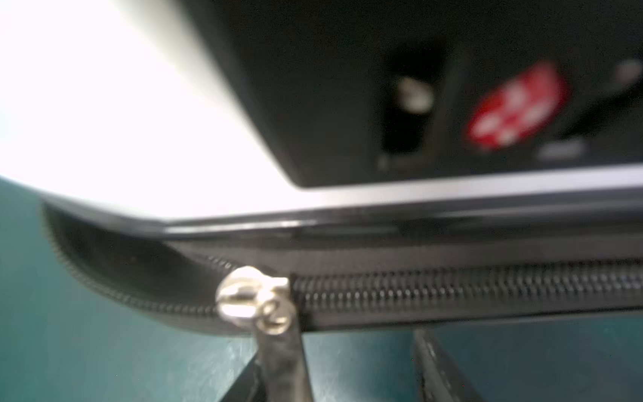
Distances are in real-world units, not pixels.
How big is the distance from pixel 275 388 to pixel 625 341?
0.21 metres

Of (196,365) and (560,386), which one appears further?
(196,365)

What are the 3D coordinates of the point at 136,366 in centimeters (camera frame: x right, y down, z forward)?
(-13.0, 10.9, 18.9)

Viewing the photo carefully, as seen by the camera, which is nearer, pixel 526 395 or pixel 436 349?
pixel 436 349

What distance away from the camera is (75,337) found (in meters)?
0.21

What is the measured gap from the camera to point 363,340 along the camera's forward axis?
0.17m

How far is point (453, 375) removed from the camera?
0.230 ft

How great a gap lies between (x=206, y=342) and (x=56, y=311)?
135mm

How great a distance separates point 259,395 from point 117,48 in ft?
0.25

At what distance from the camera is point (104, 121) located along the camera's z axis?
0.181 ft

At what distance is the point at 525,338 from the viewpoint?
149mm

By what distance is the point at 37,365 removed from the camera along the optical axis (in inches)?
7.99

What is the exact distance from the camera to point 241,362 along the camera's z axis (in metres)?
0.18

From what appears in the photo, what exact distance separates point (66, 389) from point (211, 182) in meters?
0.24

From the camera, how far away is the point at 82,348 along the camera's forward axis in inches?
7.92

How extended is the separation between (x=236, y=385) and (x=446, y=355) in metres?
0.06

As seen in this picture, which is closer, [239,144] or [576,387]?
[239,144]

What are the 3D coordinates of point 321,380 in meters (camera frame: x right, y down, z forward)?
(0.001, 0.106, 0.162)

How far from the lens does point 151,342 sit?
19.3cm

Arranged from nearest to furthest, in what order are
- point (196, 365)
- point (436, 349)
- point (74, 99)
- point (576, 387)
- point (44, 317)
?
point (74, 99), point (436, 349), point (576, 387), point (196, 365), point (44, 317)

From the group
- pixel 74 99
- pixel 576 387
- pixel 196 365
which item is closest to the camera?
pixel 74 99

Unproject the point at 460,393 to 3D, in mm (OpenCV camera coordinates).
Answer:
(37, 47, 65)

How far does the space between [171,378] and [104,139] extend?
184mm
